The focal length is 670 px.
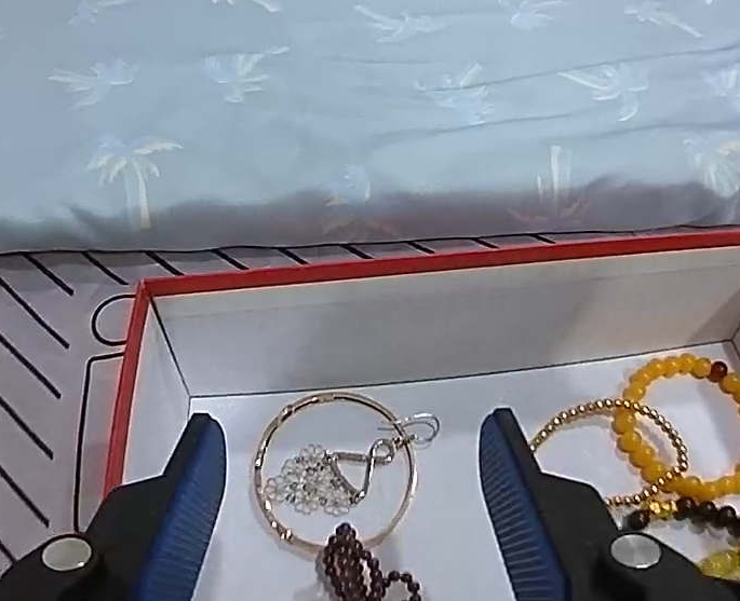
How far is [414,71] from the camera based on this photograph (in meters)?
0.31

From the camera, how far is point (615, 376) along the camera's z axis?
24.2 cm

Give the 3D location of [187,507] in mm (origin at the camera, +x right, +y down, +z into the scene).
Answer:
(-28, 32, 96)

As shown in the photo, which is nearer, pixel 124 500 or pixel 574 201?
pixel 124 500

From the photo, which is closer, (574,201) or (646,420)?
(646,420)

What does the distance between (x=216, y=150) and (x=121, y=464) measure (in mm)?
157

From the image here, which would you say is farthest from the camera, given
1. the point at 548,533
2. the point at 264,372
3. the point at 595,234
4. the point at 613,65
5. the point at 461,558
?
the point at 613,65

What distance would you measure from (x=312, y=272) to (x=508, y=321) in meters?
0.07

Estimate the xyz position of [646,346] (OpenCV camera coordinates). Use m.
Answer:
(0.108, 0.019, 0.244)

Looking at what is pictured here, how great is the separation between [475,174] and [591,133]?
2.57 inches

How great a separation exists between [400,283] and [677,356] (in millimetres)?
122

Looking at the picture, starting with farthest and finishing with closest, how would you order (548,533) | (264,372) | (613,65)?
(613,65) > (264,372) > (548,533)

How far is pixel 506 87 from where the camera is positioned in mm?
307

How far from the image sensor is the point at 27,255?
0.28 metres

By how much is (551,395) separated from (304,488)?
3.75 inches

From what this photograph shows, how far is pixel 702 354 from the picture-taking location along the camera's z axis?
0.811ft

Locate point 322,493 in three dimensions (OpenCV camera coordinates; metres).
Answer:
(-0.015, 0.064, 0.214)

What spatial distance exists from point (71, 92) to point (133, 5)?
97mm

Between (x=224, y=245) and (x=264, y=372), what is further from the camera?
(x=224, y=245)

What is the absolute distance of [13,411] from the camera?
22.7cm

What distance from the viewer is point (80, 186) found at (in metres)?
0.26

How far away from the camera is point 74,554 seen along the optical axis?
76mm

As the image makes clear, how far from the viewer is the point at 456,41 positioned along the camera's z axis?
1.096 ft
